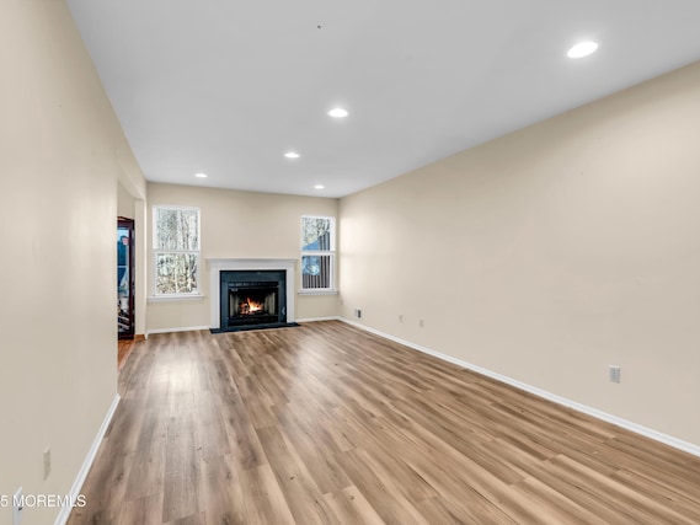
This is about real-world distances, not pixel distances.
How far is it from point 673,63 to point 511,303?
7.32 ft

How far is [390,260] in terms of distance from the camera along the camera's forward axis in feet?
18.4

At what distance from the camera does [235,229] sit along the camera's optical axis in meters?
6.48

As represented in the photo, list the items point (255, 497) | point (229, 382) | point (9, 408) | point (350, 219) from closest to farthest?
point (9, 408) < point (255, 497) < point (229, 382) < point (350, 219)

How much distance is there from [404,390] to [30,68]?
3.34m

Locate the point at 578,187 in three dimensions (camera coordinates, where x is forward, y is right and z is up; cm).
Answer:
(293, 198, 65)

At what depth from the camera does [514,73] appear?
242 cm

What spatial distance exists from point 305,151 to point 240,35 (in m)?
2.13

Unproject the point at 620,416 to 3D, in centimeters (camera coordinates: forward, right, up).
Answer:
(265, 211, -120)

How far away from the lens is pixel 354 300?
6.71 meters

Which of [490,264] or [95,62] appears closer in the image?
[95,62]

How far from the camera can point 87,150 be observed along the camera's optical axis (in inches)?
85.7

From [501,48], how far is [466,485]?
8.62 ft

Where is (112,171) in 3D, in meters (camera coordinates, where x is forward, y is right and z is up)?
(2.92, -1.98, 0.76)

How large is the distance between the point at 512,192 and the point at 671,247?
142 centimetres

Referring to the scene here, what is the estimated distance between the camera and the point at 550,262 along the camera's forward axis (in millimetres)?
3173

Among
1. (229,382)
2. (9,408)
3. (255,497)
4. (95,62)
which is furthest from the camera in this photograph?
(229,382)

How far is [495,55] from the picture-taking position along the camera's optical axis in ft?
7.28

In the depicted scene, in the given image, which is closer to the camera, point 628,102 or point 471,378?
point 628,102

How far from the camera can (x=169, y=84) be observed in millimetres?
2607

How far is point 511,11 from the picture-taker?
1826mm

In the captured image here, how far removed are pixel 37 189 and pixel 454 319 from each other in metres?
3.96

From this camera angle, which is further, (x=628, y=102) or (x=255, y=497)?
(x=628, y=102)
